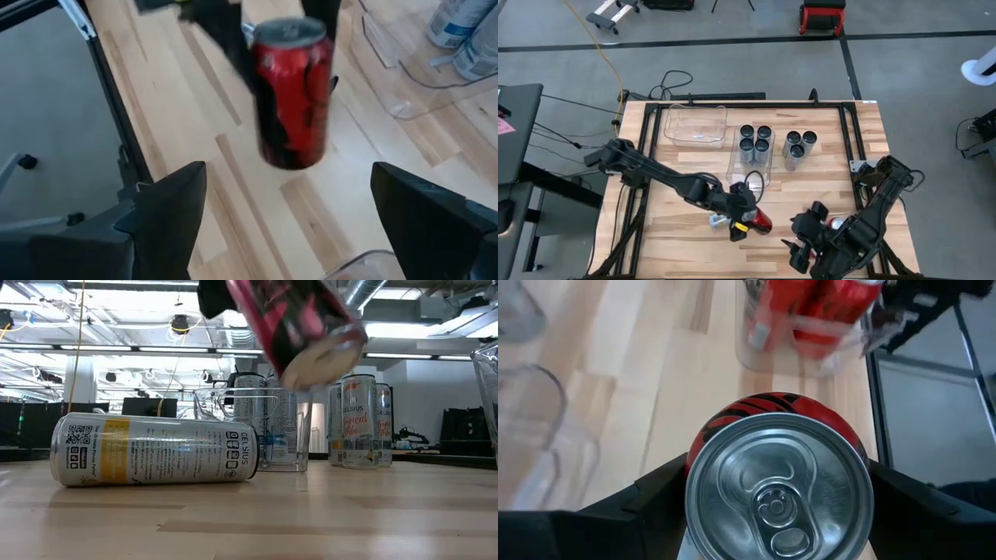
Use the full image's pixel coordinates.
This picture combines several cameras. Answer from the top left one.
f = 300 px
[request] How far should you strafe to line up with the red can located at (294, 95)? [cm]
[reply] Right 1.4 cm.
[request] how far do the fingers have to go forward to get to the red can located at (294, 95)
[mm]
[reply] 120 mm.
